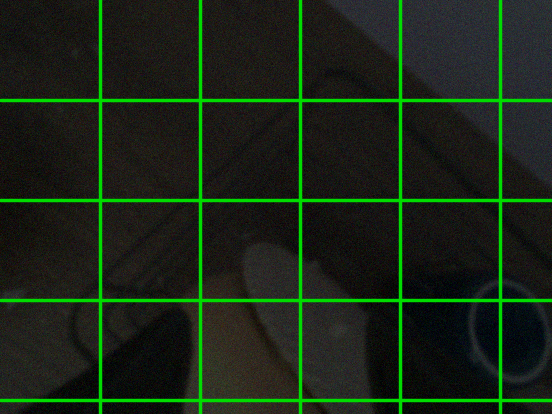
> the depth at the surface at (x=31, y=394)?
25 cm.
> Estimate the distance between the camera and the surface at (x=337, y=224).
34 cm.
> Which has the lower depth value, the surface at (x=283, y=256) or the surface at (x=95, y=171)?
The surface at (x=283, y=256).
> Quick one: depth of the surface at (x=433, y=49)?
38 cm.
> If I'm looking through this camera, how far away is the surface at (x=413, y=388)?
7 cm.
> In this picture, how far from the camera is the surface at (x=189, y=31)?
35 cm.
